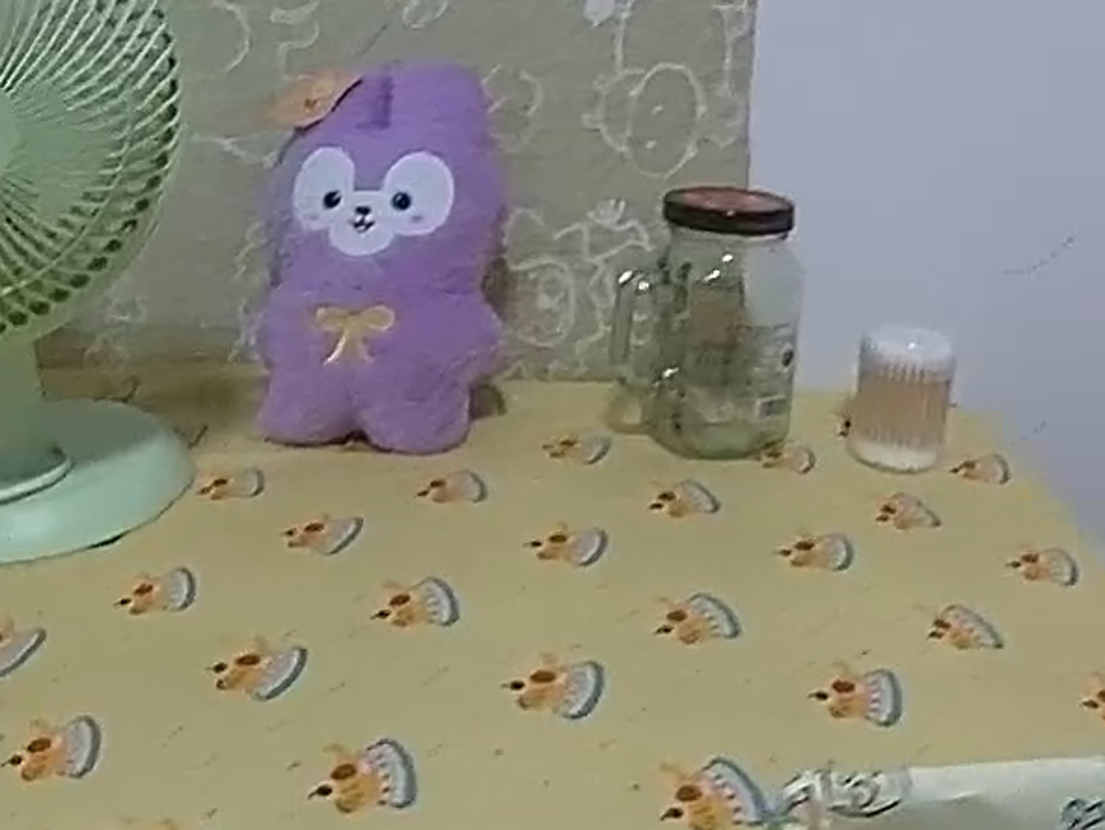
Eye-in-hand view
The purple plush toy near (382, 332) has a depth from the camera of 60.4 centimetres.
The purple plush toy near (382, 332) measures 11.9 centimetres across.
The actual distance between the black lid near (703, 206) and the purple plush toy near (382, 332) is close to 18.3 centimetres.
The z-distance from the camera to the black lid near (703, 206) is 57.4 centimetres.
